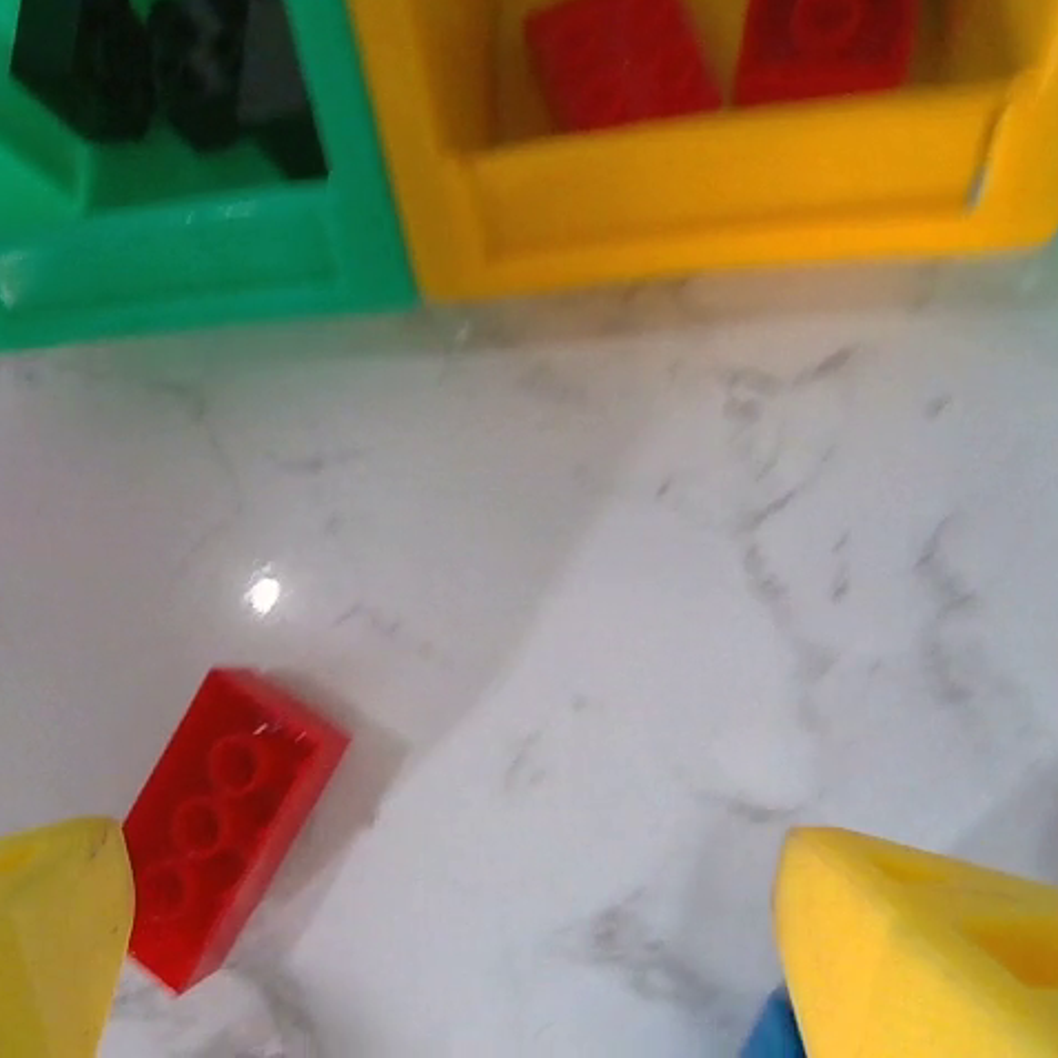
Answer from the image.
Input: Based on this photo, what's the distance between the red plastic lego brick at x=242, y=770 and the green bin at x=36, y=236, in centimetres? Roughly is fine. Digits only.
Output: 13
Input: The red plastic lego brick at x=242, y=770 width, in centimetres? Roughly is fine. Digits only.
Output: 3
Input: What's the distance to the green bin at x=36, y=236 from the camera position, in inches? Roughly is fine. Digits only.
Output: 8
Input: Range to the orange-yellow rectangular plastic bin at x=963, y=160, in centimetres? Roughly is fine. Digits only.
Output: 15
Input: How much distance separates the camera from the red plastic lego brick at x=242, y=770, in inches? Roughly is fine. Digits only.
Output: 8
